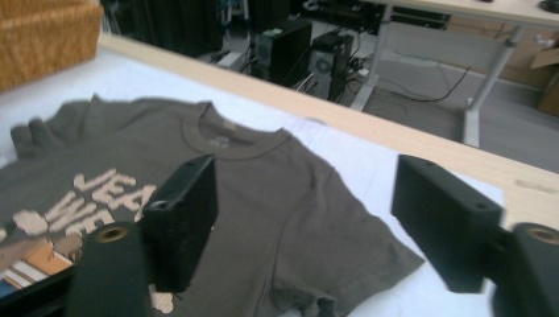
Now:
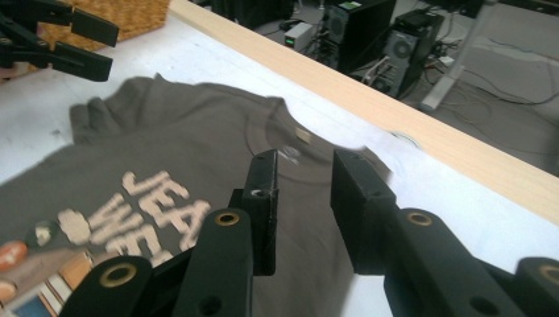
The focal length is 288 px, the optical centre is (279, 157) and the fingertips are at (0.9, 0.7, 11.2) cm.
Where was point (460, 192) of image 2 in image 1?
[356, 148]
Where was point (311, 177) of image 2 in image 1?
[240, 155]
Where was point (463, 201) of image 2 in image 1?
[358, 154]
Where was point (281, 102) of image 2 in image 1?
[209, 105]
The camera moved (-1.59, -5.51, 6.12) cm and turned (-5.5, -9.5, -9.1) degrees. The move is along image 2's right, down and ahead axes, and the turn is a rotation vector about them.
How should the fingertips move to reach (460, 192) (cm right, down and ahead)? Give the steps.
Same point in image 1: (356, 148)
Lens distortion: small
Corrected for the turn = (356, 148) rotated by (5.5, 9.5, 9.1) degrees = (413, 136)
Shift in y = 136 - 192 = -56 px
Pixels from centre = 136 - 157 = -21 px
Depth = (focal length · move down - pixels from centre · move ahead) / shift = (288 · (-5.51) - (-21) · 6.12) / (-56) = (-1586.88 - (-128.52)) / (-56) = -1458.36 / (-56) = 26.0 cm
Right of the camera ≈ 16.5 cm
Down from the camera ≈ 3.1 cm
From the fingertips = (right, down, depth) - fingertips = (16.5, 3.1, 26.0) - (0.9, 0.7, 11.2) = (15.6, 2.4, 14.8) cm
Would closing now pinch that exact spot? no
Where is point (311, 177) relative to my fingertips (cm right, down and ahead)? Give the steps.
Same point in image 1: (240, 155)
Lens distortion: small
Corrected for the turn = (240, 155) rotated by (5.5, 9.5, 9.1) degrees = (291, 125)
Shift in y = 125 - 177 = -52 px
Pixels from centre = 125 - 157 = -32 px
Depth = (focal length · move down - pixels from centre · move ahead) / shift = (288 · (-5.51) - (-32) · 6.12) / (-52) = (-1586.88 - (-195.84)) / (-52) = -1391.04 / (-52) = 26.8 cm
Right of the camera = (x - centre x) · depth / focal length = (311 - 279) · 26.8 / 288 = 3.0 cm
Down from the camera = (y - centre y) · depth / focal length = (177 - 157) · 26.8 / 288 = 1.9 cm
From the fingertips = (right, down, depth) - fingertips = (3.0, 1.9, 26.8) - (0.9, 0.7, 11.2) = (2.1, 1.2, 15.6) cm
Would closing now pinch that exact spot? no
